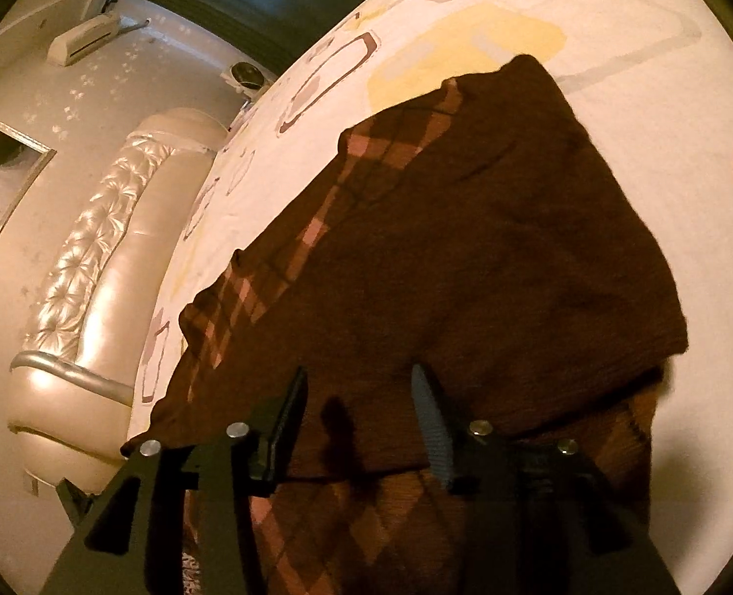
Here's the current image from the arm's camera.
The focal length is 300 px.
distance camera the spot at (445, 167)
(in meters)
Maybe 0.138 m.
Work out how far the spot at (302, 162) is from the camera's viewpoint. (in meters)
Its depth is about 0.313 m.
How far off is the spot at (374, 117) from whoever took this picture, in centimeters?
20.5 cm.
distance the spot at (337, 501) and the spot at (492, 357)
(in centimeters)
They're about 9.1 cm apart.
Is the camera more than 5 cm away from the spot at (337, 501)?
yep
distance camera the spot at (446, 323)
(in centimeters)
Looks like 11.0 cm.
